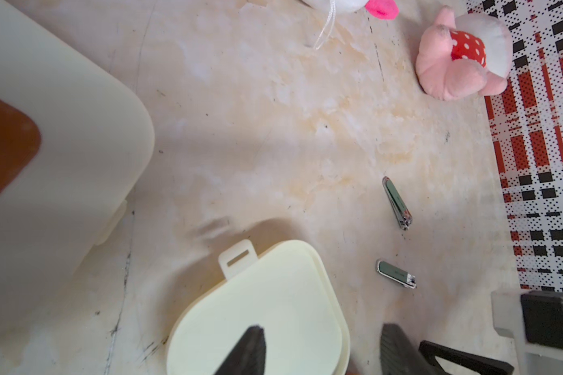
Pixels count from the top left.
Question: If I nudge the pink plush toy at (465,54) horizontally to decrease its separation from the gripper, does it move left or right?
Answer: left

Question: If the pink plush toy and the lid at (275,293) are sorted by x with reverse=False, which ends up last, the lid or the pink plush toy?
Answer: the pink plush toy

Question: Which would a tape measure from the camera show a smaller reading for, the pink plush toy or the lid?
Answer: the lid

Question: If the pink plush toy and the lid were towed in a line straight toward the camera, would the lid be in front?
Answer: yes

